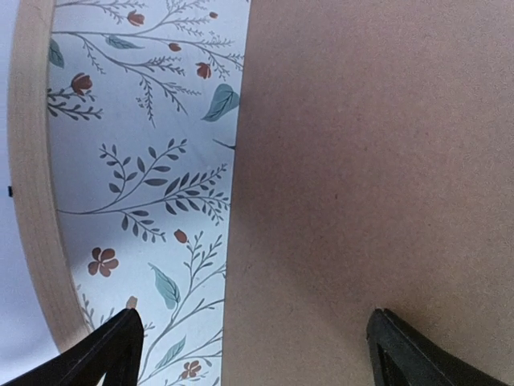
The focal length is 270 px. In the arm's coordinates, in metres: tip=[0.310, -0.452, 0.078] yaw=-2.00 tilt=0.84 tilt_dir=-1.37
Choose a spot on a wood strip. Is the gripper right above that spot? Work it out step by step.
Wood strip: pixel (29, 149)
Spot straight below the gripper: (170, 279)
Offset right in the image: about -0.075 m
Offset up in the image: about 0.069 m
Image right, in the arm's axes = (cos(yaw), sin(yaw)) = (cos(-2.00), sin(-2.00)) = (-0.416, -0.909)
Image up, in the arm's axes = (-sin(yaw), cos(yaw)) = (0.909, -0.416)
Move = offset right * image right + offset up * image up = -0.075 * (-0.416, -0.909) + 0.069 * (0.909, -0.416) = (0.094, 0.039) m
New position = tip + move = (0.310, -0.452) + (0.094, 0.039) = (0.404, -0.413) m
Distance to move = sqrt(0.094^2 + 0.039^2) = 0.102 m
Lined up (within 0.02 m)? 0.102 >= 0.02, so no
